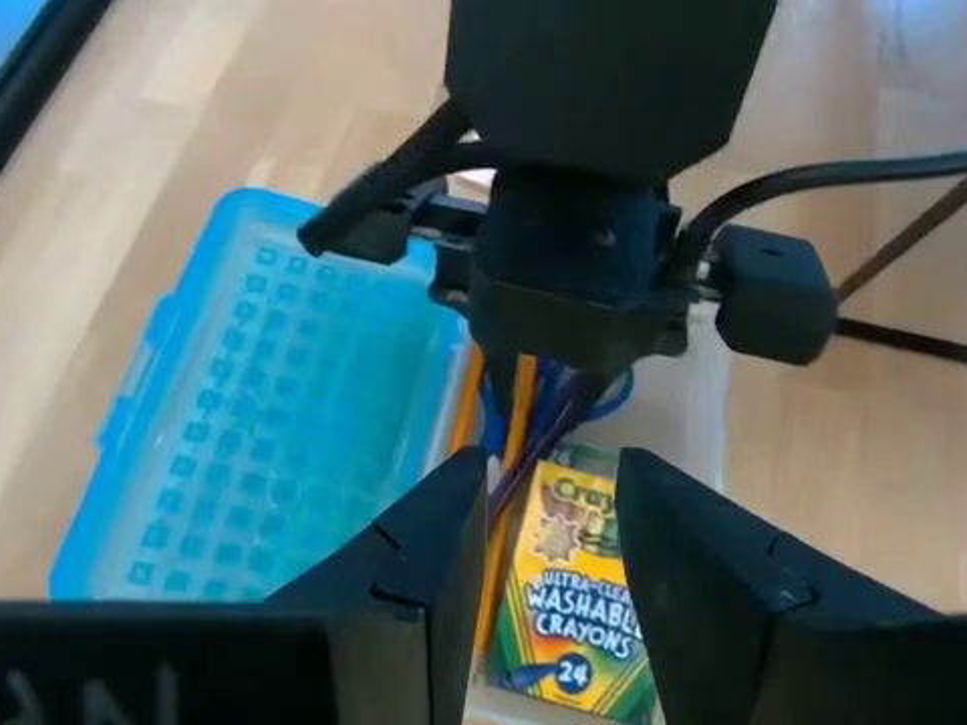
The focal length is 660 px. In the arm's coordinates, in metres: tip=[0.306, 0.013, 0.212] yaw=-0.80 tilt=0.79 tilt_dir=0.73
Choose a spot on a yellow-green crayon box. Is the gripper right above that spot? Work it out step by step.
Yellow-green crayon box: at (567, 657)
Going straight down, the gripper lands at: (505, 600)
Offset right in the picture: about 0.025 m
Offset up in the picture: about -0.023 m
Picture right, in the arm's axes = (cos(yaw), sin(yaw)) = (cos(-0.80), sin(-0.80)) = (0.697, -0.717)
Picture up, in the arm's axes = (-sin(yaw), cos(yaw)) = (0.717, 0.697)
Move = offset right * picture right + offset up * picture up = 0.025 * (0.697, -0.717) + (-0.023) * (0.717, 0.697) = (0.001, -0.034) m
Target = tip + move = (0.306, 0.013) + (0.001, -0.034) = (0.307, -0.021) m
Distance to move = sqrt(0.001^2 + (-0.034)^2) = 0.034 m
Lined up (within 0.02 m)? 0.034 >= 0.02, so no
